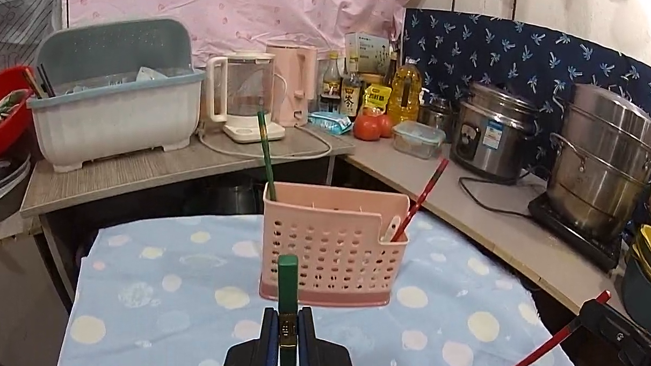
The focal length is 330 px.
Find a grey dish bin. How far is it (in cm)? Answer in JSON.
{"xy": [115, 108], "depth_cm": 58.6}
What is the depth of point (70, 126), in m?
0.551
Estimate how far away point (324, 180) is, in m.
0.942
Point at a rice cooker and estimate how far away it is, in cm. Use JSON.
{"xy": [494, 135], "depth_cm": 76.3}
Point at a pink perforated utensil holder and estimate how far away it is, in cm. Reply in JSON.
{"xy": [333, 250], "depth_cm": 40.1}
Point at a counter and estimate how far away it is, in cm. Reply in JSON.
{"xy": [158, 172], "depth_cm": 63.0}
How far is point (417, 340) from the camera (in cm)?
39.6
